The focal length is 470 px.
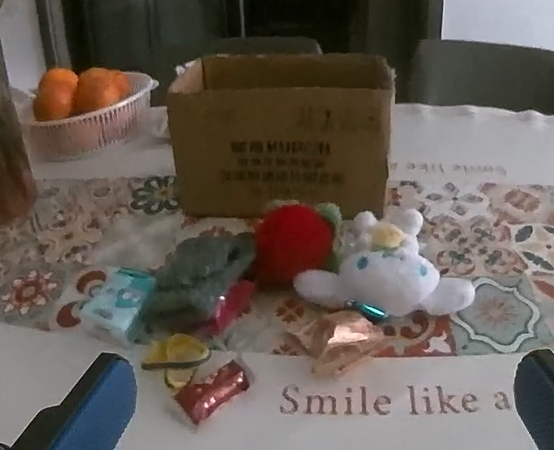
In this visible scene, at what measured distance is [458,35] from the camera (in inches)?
57.43

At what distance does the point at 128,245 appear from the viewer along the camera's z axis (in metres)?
0.500

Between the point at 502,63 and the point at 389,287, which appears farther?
the point at 502,63

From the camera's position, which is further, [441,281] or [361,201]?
[361,201]

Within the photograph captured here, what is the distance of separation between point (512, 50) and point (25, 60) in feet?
6.015

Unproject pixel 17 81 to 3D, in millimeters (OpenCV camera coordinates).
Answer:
(-1156, -617, 1754)

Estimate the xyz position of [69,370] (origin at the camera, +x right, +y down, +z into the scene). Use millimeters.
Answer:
(-179, 122, 355)

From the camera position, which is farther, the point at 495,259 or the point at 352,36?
the point at 352,36

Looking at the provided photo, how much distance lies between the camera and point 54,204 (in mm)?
590

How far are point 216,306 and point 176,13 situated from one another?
5.279 feet

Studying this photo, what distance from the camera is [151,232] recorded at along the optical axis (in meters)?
0.518

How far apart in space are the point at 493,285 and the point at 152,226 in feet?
1.226

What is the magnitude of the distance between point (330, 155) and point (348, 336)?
205 millimetres

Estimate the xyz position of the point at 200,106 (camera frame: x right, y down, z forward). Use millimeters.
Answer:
(-78, -118, 455)

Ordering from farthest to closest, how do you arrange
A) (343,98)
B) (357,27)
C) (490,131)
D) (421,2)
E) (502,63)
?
(357,27)
(421,2)
(502,63)
(490,131)
(343,98)

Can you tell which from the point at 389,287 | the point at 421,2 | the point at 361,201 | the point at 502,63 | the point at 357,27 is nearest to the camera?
the point at 389,287

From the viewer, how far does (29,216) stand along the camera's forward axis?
56.8cm

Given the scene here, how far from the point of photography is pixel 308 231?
0.399 meters

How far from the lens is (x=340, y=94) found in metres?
0.429

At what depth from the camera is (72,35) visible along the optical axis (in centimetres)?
173.8

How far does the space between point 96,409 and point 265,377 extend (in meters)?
0.267

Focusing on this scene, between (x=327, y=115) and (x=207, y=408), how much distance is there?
0.288 m

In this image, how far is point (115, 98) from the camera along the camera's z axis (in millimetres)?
687
